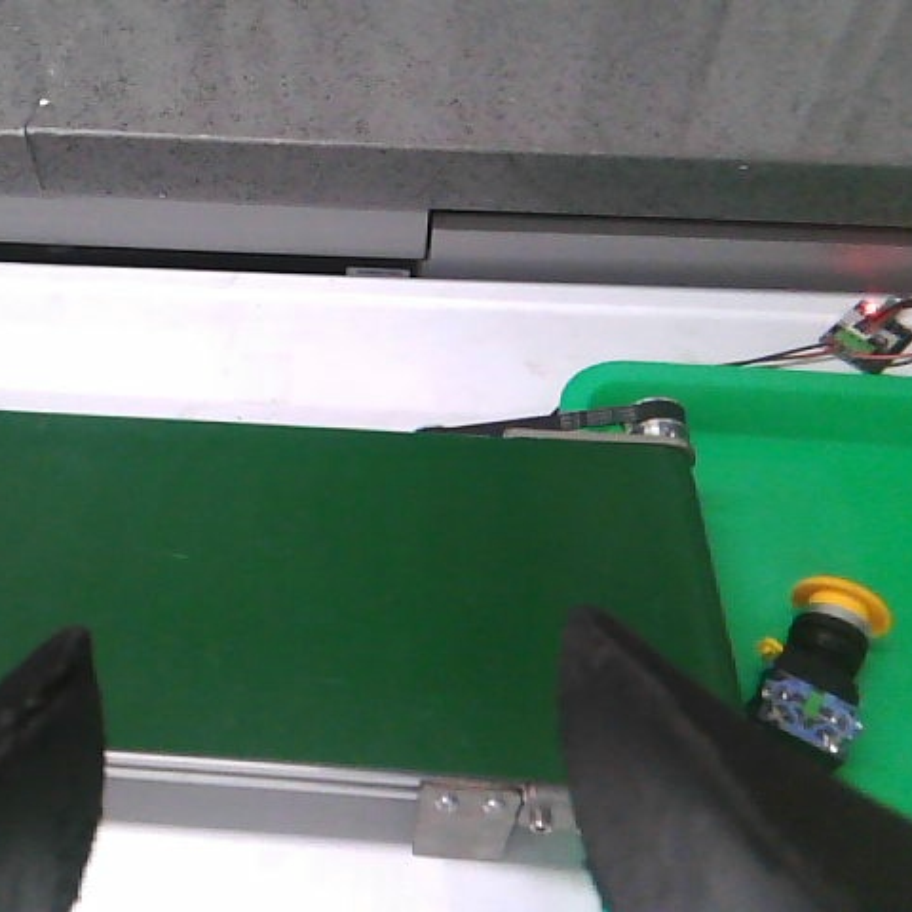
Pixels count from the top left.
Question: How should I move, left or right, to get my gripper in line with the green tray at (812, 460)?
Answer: Right.

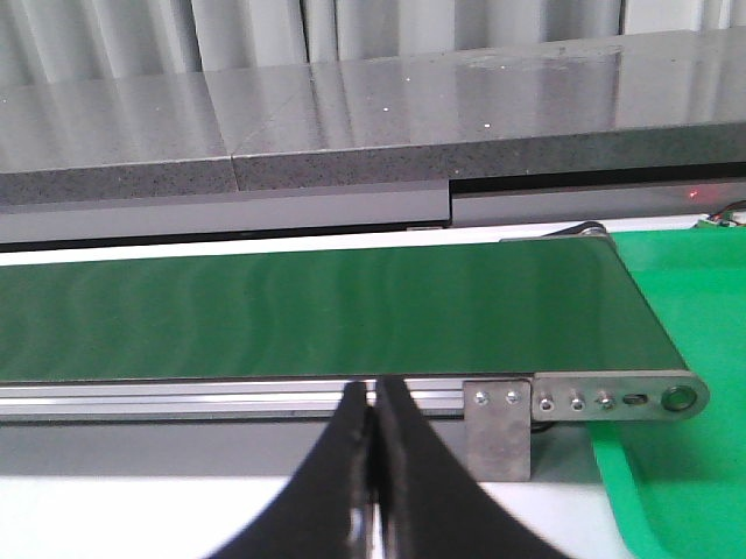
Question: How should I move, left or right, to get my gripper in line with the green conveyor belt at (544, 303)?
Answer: Right.

